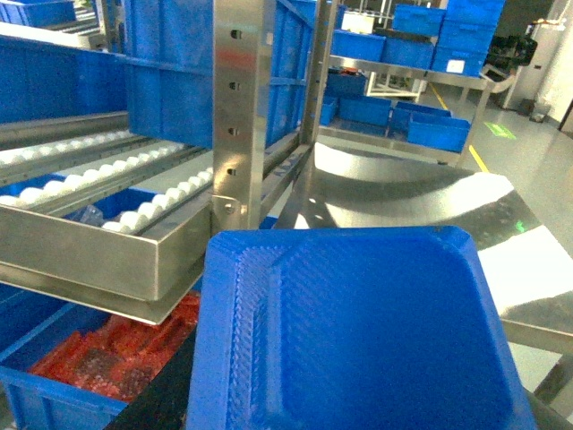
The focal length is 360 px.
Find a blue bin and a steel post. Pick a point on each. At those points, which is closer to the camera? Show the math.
Blue bin: at (53, 399), depth ≈ 60.8 cm
Steel post: at (241, 107), depth ≈ 39.4 cm
Depths: 39.4 < 60.8
Closer to the camera: steel post
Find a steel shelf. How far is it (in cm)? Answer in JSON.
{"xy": [107, 256], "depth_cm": 35.5}
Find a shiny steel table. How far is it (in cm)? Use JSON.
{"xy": [404, 192], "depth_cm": 85.4}
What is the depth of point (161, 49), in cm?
76.3
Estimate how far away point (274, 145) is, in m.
0.86
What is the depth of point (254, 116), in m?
0.40
